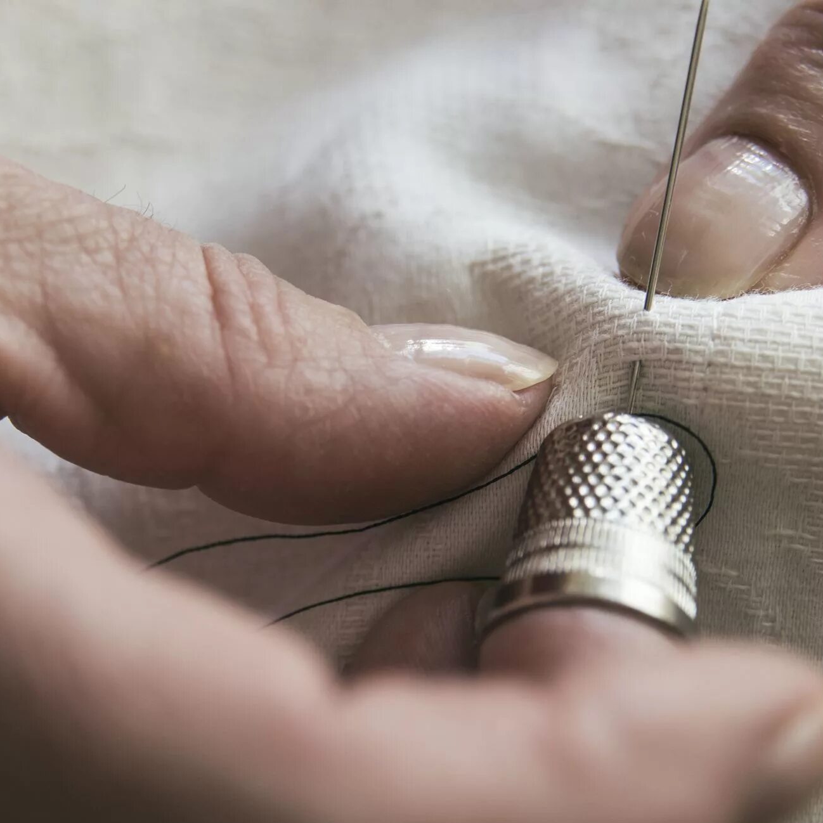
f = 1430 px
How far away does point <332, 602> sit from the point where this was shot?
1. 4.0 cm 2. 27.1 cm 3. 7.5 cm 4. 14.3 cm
4
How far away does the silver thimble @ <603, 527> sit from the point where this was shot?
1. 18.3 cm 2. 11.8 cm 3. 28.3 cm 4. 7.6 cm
2
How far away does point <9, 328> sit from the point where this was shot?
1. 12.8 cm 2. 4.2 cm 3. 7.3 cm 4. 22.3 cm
1
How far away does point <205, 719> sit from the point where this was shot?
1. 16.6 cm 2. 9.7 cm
2
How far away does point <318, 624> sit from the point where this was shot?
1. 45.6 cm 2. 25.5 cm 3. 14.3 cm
3
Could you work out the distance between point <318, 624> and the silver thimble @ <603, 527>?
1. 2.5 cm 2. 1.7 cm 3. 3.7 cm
3
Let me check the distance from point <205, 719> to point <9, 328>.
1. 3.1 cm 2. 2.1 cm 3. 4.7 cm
3
